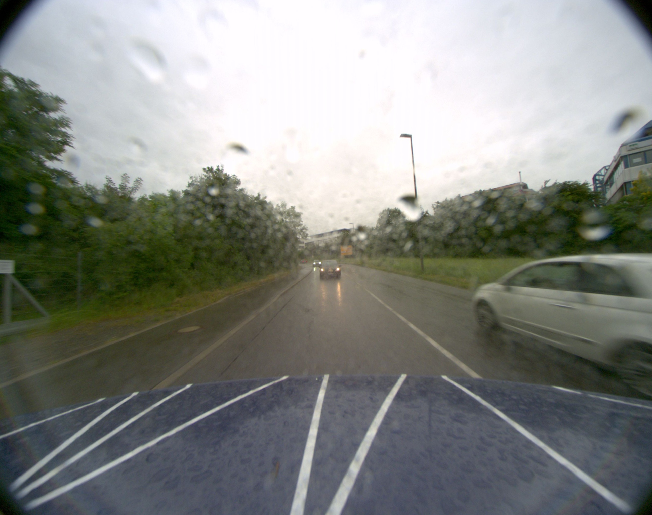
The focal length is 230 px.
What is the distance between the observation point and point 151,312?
7.50 meters

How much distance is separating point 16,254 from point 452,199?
4158cm

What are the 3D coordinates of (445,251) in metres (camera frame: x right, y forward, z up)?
(18.59, 36.06, 1.36)

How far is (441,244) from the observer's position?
119 ft

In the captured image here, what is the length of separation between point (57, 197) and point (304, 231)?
31.5m

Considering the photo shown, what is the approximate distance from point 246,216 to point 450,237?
102 ft

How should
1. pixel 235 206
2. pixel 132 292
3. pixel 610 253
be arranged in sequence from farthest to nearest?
pixel 610 253 > pixel 235 206 > pixel 132 292

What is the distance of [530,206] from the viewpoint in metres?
29.9

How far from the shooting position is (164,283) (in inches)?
342

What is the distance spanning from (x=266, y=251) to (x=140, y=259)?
1343 centimetres

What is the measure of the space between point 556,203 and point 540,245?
4790 millimetres

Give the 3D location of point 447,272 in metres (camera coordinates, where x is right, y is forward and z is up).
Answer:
(7.15, 13.64, -0.73)

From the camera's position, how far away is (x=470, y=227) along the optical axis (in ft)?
102

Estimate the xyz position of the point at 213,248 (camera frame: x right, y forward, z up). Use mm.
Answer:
(-5715, 11545, 602)

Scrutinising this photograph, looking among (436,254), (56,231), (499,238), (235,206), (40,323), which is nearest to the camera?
(40,323)

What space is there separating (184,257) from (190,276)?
0.84 m

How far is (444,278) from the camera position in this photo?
43.7 ft

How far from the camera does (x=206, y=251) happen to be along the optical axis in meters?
11.3

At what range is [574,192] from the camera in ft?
82.4

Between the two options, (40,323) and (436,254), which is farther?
(436,254)

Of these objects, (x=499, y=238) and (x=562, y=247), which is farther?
(x=499, y=238)

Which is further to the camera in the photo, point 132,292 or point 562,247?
point 562,247

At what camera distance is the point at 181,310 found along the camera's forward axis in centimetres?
800
